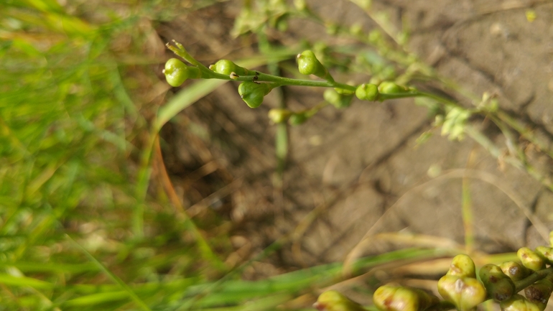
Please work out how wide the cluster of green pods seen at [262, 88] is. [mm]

About 13 mm.

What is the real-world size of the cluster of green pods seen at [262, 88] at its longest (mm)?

About 47 mm.

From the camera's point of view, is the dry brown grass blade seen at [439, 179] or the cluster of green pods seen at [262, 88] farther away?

The dry brown grass blade.

